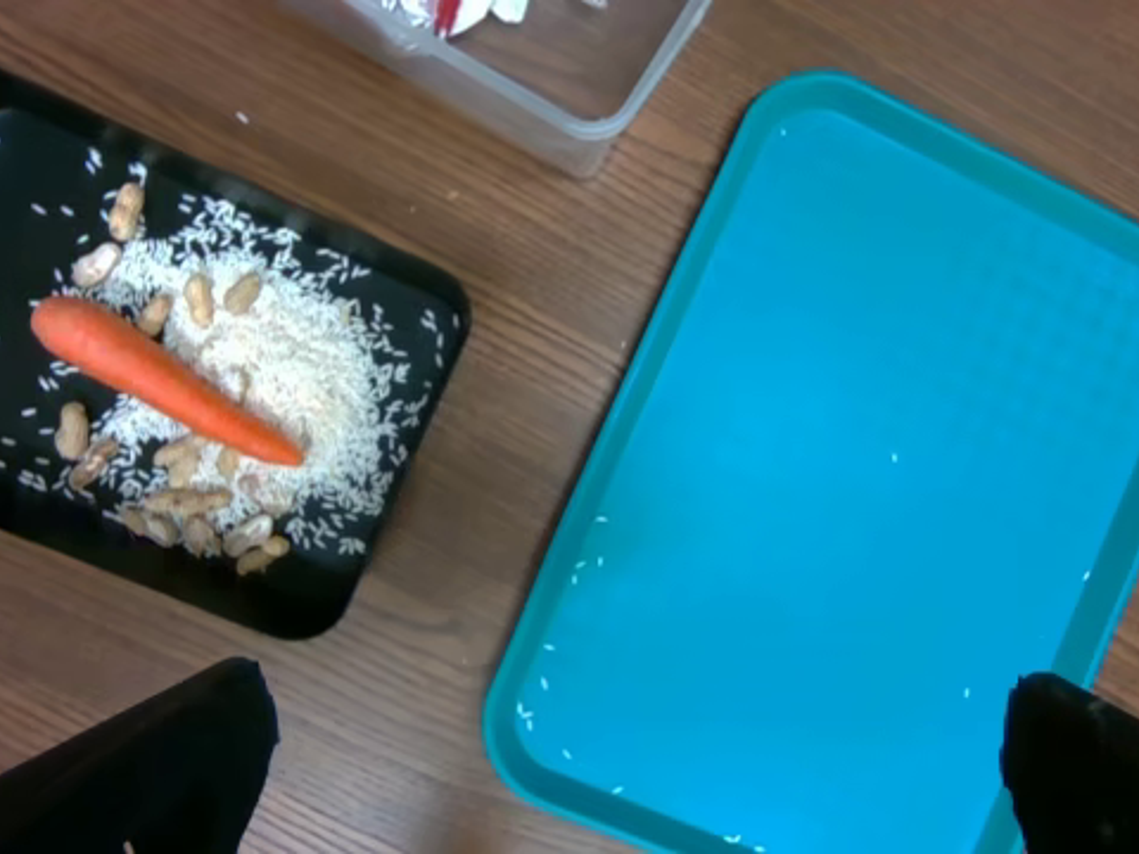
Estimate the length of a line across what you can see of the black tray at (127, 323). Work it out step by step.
Physical size: about 19.3 cm
Opposite edges: (32, 539), (199, 162)
Size in the image = sqrt((199 - 32)^2 + (539 - 162)^2) = 412 px
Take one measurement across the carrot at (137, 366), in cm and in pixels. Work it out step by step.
Physical size: about 13.2 cm
Opposite edges: (39, 306), (295, 464)
Size in the image = sqrt((295 - 39)^2 + (464 - 306)^2) = 301 px
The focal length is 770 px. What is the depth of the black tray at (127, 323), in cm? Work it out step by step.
Depth = focal length * physical size / size in the image = 770 * 19.3 / 412 = 36.1 cm
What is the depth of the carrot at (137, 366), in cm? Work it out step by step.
Depth = focal length * physical size / size in the image = 770 * 13.2 / 301 = 33.8 cm
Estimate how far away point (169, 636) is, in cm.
38.5
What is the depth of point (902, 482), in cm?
42.4
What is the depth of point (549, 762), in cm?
40.4
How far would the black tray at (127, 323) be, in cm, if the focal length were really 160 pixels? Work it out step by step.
Depth = focal length * physical size / size in the image = 160 * 19.3 / 412 = 7.5 cm
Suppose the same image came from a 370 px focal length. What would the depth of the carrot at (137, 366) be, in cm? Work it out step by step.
Depth = focal length * physical size / size in the image = 370 * 13.2 / 301 = 16.2 cm
